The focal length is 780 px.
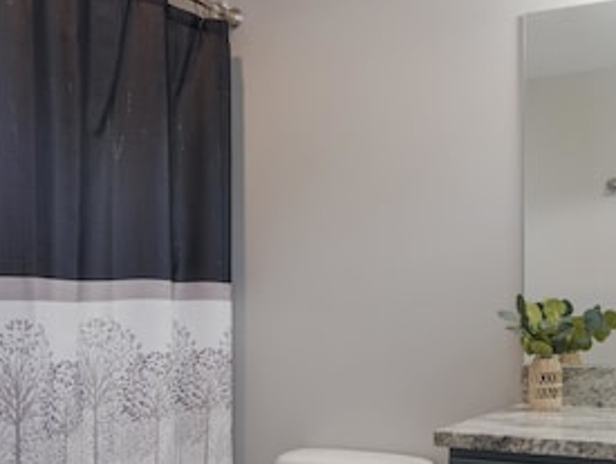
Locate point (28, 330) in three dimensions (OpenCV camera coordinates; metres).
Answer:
(-0.65, 0.24, 1.94)

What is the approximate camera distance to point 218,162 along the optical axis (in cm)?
250

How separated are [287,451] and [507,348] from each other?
0.78 m

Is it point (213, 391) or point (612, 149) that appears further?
point (213, 391)

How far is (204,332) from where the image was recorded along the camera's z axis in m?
2.39

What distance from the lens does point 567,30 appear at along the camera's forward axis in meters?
2.03

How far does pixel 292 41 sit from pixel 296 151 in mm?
339

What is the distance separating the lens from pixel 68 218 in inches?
81.7

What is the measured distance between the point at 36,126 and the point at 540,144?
4.13 ft

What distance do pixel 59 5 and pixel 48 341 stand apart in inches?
32.7

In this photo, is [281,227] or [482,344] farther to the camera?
[281,227]

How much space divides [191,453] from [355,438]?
483 mm

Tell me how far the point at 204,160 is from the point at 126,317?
0.56m

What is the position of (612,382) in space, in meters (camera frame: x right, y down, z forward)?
(0.79, 0.39, 1.90)

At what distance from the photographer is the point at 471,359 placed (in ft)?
6.87

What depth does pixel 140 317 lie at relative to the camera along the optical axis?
2212 mm

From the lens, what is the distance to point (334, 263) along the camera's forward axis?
2361 millimetres

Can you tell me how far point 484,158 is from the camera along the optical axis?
2.13 meters

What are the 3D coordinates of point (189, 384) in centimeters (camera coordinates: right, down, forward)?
(-34, 45, 233)

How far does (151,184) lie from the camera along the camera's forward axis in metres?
2.30
